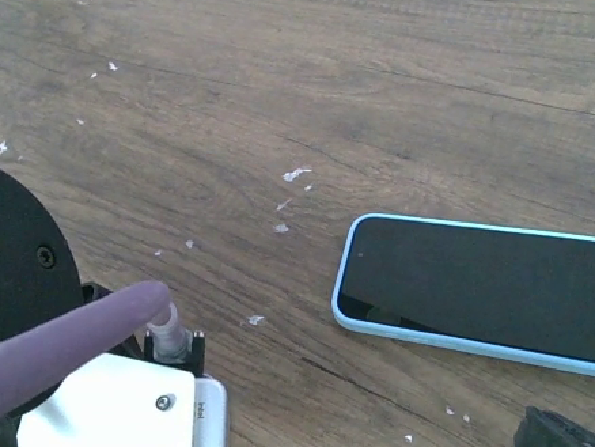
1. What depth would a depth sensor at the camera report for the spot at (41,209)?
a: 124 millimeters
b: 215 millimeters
a
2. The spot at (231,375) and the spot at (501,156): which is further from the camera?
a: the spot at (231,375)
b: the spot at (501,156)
b
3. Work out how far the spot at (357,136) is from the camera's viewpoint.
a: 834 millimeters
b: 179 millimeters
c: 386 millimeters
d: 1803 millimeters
c
